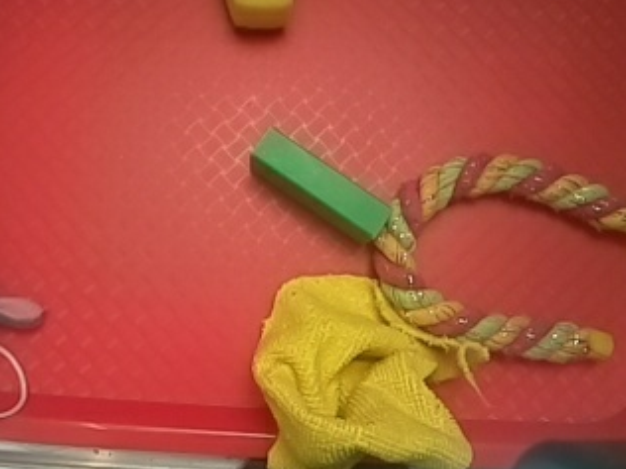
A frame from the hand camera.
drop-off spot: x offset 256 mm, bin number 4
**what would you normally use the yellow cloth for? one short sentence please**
it's normally used for wiping or cleaning surfaces.

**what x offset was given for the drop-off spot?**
256 mm

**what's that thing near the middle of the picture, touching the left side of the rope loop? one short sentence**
it's a green rectangular block.

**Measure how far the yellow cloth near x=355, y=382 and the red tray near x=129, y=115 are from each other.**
158 mm

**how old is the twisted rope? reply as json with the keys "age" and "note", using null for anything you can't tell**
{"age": null, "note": "can't tell the rope's age from a photo"}

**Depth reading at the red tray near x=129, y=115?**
299 mm

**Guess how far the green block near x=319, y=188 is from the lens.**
269 mm

